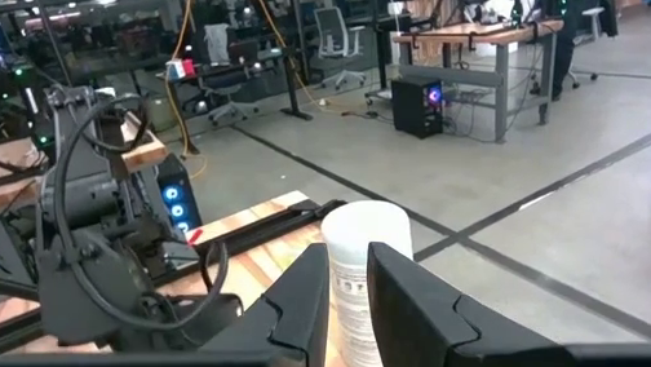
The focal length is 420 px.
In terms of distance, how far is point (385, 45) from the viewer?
4.984 metres

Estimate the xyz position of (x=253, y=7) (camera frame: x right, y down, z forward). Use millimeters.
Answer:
(-817, -2001, 4799)

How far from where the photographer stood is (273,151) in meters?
3.994

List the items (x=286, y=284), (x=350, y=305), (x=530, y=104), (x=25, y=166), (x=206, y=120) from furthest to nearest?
(x=206, y=120), (x=530, y=104), (x=25, y=166), (x=350, y=305), (x=286, y=284)

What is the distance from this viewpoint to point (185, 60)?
4132 mm

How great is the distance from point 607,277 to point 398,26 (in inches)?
122.94

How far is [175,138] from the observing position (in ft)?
15.202

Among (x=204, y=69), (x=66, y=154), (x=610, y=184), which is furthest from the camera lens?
(x=204, y=69)

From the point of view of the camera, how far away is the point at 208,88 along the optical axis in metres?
4.614

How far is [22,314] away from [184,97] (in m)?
4.243

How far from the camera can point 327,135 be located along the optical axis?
4.202 metres

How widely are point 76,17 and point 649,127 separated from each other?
207.51 inches

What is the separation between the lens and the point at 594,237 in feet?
7.140

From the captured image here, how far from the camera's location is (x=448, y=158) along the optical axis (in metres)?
3.287

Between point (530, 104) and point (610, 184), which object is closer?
point (610, 184)

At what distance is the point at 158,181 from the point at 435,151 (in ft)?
7.147

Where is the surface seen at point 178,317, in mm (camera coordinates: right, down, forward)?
(-125, 114, 354)

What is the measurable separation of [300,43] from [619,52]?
3.748 m

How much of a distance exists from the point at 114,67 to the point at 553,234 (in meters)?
4.371

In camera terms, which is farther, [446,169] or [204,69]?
[204,69]

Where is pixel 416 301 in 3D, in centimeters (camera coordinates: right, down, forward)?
(1.6, 2.1, 7.5)

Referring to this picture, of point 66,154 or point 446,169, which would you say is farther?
point 446,169

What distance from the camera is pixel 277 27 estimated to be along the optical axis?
487.4cm
